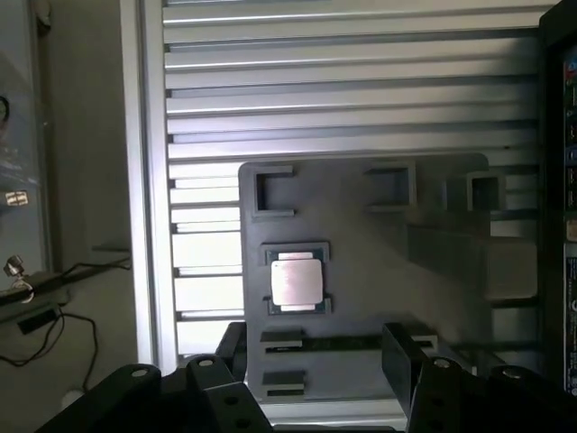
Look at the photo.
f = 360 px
**Width of the small square silver-topped cpu please. Roughly is fine.**
41 millimeters

**Give the depth of the small square silver-topped cpu relative to the camera. Roughly is fine.**
290 millimeters

